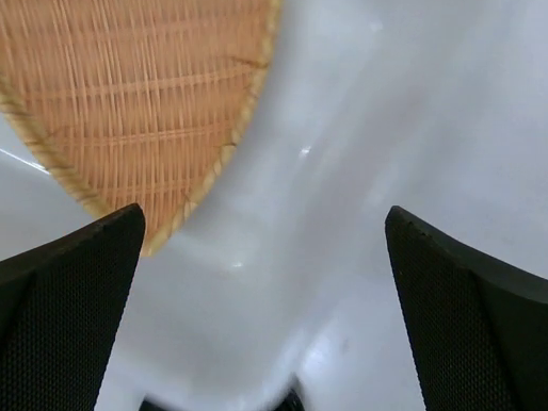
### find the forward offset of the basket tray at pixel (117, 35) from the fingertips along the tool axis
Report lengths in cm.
approximately 17.9 cm

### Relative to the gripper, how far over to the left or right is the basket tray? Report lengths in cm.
11.2 cm left

